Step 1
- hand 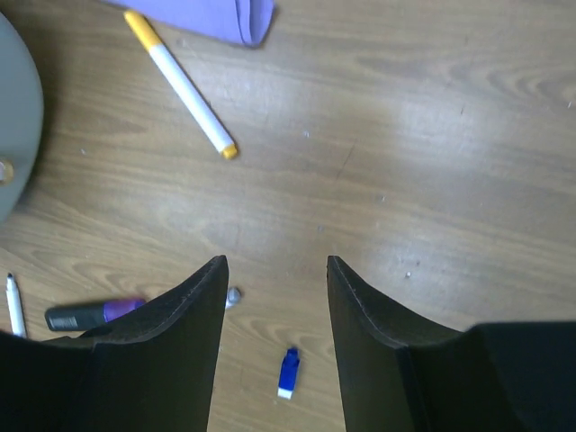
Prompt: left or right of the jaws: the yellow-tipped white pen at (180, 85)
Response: left

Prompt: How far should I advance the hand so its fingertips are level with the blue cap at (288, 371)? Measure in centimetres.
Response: 0.6

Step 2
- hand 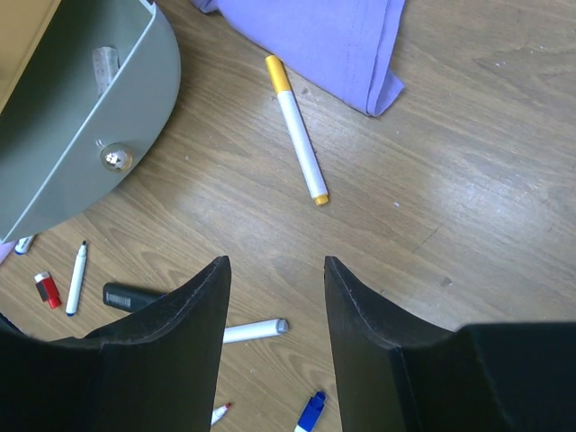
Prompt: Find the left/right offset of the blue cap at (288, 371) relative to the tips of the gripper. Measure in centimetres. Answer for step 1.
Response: right by 0.4

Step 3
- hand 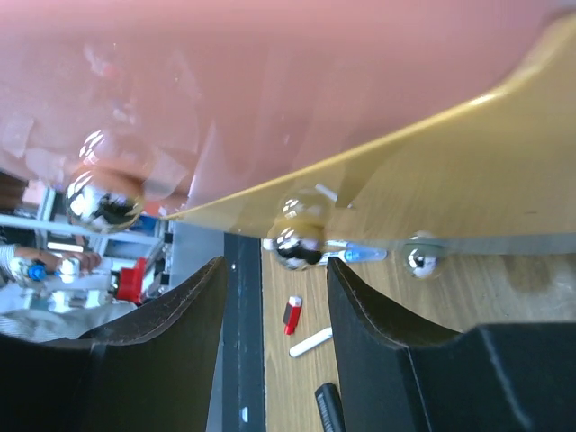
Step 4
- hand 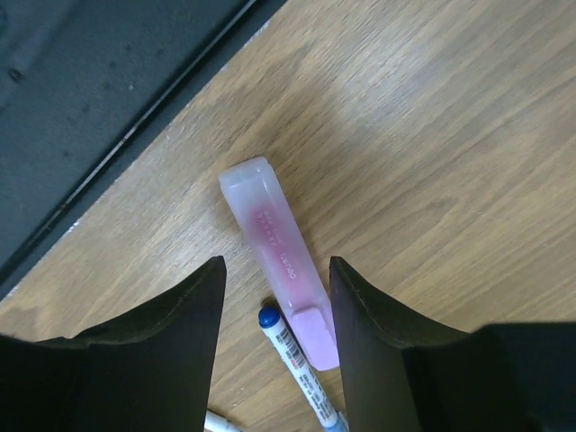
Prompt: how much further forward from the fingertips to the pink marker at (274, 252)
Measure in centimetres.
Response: 0.7

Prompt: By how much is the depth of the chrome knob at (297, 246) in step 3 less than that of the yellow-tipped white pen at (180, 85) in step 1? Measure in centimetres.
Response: 10.4

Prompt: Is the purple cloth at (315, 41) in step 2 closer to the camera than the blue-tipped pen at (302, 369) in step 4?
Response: no

